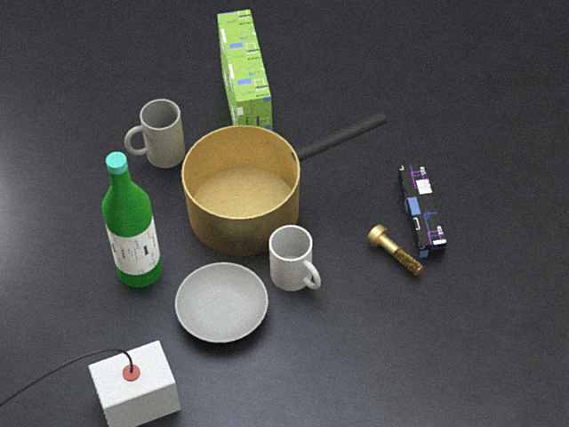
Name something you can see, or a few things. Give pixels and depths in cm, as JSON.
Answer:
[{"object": "box", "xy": [244, 71], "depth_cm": 201.5}, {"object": "pot", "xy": [250, 183], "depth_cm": 207.6}]

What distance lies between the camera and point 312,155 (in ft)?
6.49

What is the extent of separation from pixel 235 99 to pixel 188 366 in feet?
1.54

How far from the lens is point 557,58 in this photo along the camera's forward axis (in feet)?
7.37

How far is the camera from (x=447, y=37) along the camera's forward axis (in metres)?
2.28

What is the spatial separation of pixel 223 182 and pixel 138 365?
1.446 ft

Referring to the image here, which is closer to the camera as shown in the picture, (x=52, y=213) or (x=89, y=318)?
(x=89, y=318)

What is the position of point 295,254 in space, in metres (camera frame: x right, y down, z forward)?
(0.019, 0.071, 1.979)

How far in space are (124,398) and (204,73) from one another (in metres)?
0.75

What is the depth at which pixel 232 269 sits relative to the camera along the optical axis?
1.94m

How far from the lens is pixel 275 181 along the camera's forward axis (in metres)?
2.08

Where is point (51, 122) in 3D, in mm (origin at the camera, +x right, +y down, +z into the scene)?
(-439, -171, 2173)

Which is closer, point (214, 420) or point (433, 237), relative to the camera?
point (214, 420)

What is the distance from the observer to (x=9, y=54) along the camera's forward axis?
227.6 centimetres

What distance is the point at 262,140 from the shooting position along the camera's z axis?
6.660ft

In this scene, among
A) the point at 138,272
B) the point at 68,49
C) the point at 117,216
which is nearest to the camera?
the point at 117,216

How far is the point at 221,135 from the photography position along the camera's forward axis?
2.02 m

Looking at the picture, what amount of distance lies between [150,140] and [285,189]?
10.05 inches
